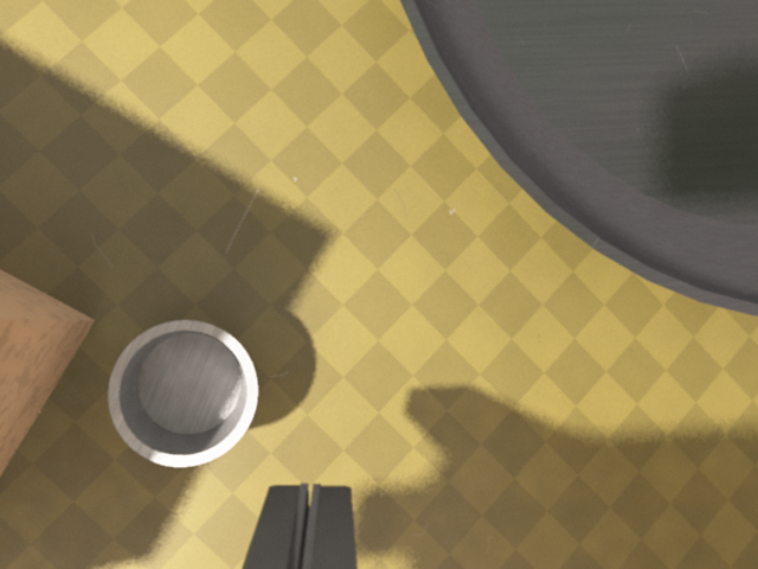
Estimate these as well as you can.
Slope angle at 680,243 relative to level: 28 degrees
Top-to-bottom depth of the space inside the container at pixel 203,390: 1 in
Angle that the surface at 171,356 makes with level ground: 0 degrees
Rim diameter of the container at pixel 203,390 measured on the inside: 1 in
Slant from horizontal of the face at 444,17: 30 degrees
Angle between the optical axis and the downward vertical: 13 degrees
